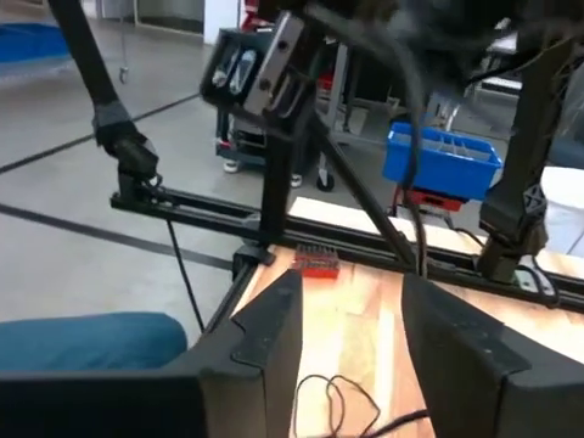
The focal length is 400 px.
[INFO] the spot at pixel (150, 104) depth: 359.0 cm
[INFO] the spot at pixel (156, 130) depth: 308.3 cm
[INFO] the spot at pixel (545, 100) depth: 43.6 cm
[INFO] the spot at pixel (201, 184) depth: 241.0 cm
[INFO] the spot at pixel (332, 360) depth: 44.4 cm
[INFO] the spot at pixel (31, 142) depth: 262.6 cm
